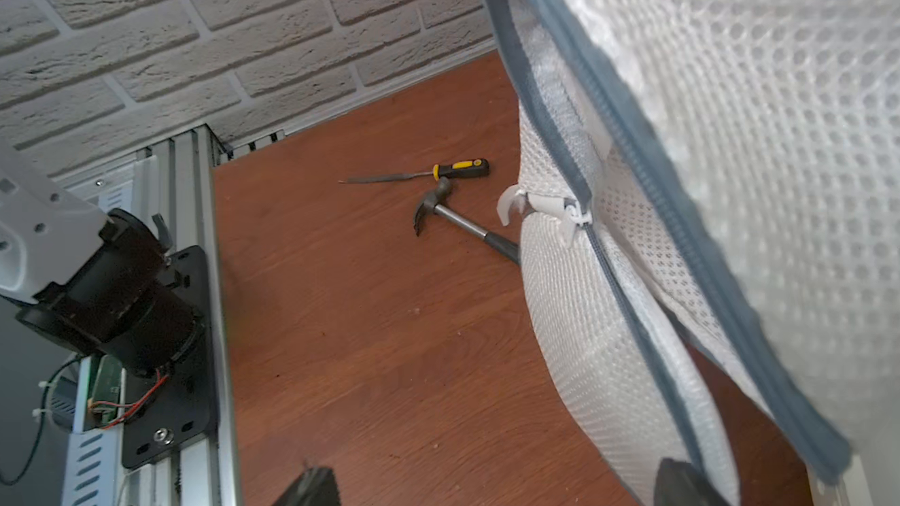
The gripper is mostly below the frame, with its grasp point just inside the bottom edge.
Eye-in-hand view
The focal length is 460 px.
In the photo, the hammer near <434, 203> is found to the left of the gripper.
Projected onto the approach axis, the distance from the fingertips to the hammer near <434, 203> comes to 0.363 m.
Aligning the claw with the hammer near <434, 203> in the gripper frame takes 0.070 m to the left and 0.095 m down.
